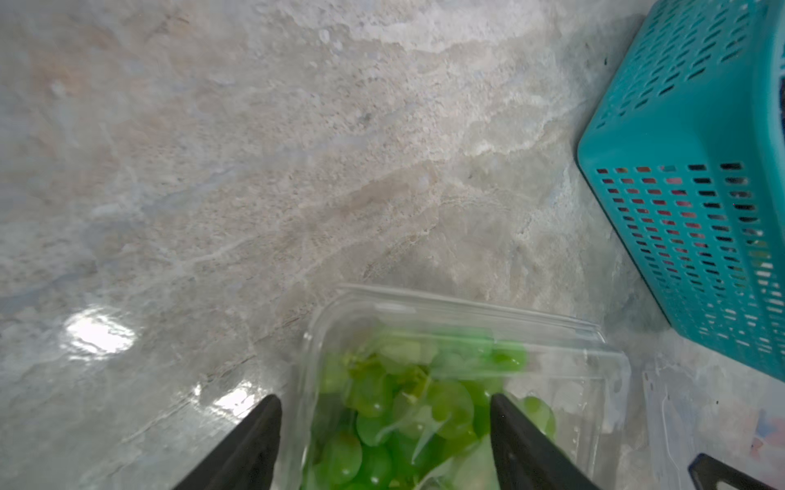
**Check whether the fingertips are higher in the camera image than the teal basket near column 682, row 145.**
no

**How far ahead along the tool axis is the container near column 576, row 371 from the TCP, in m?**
approximately 0.110m

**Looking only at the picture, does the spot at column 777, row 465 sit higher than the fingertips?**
no

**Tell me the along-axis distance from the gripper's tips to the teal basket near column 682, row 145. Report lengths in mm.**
approximately 104mm

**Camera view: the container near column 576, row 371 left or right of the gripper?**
right

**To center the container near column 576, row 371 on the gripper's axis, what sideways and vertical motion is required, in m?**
right: 0.169m, down: 0.113m

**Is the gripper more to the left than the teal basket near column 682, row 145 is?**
yes

